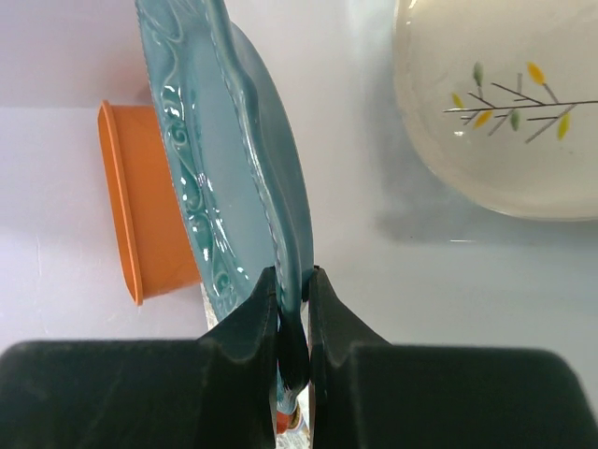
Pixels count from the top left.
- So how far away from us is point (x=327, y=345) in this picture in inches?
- 2.9 inches
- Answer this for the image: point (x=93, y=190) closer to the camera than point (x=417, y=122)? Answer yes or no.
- no
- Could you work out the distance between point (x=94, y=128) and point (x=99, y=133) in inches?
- 2.1 inches
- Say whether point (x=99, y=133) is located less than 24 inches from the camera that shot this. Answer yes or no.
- no
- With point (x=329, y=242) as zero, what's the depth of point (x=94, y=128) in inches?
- 17.5 inches
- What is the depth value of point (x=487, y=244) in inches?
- 9.6 inches
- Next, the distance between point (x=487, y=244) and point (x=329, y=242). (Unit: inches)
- 7.3 inches
